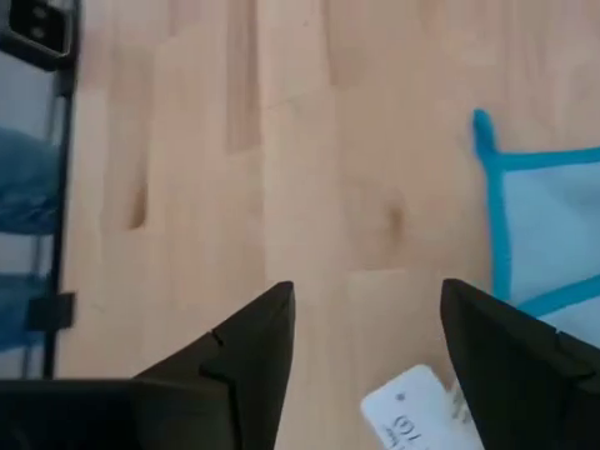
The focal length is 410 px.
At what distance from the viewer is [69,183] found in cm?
32.6

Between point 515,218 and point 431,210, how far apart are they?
0.034 meters

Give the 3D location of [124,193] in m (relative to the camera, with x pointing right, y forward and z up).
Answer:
(-0.121, 0.287, 0.022)

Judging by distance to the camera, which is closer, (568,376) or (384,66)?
(568,376)

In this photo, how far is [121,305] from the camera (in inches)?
10.62

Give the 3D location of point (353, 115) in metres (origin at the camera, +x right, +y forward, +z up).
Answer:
(0.027, 0.202, 0.055)

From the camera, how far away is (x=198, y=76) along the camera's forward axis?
26.7cm

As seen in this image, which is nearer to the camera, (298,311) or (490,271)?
(490,271)

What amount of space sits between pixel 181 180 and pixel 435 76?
161mm

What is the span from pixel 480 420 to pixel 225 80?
23.1cm

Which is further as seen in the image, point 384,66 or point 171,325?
point 171,325

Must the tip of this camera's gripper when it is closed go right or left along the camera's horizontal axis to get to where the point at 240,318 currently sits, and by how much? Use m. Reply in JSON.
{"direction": "left", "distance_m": 0.030}

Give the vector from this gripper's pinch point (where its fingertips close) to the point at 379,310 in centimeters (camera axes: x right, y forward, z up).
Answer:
(1.8, 7.0, -1.9)

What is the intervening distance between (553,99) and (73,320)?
1.044 ft

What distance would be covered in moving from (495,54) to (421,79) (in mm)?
33

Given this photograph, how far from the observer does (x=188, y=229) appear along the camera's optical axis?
0.249m

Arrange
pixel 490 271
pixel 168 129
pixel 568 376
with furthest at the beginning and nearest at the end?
pixel 168 129 → pixel 490 271 → pixel 568 376

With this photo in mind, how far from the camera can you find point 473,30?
0.578ft

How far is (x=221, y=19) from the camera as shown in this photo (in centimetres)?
26.4

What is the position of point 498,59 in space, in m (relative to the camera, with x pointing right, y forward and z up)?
(0.086, 0.168, 0.072)

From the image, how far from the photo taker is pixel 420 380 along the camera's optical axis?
0.534 ft

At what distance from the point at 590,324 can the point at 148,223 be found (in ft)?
0.800

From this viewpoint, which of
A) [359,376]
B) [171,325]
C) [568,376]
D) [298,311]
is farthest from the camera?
[171,325]

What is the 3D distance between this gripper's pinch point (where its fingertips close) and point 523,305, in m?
0.074

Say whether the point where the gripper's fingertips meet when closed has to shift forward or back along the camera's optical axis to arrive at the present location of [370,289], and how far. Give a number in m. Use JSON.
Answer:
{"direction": "forward", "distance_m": 0.074}

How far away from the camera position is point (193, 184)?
9.98 inches

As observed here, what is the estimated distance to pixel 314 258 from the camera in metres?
0.200
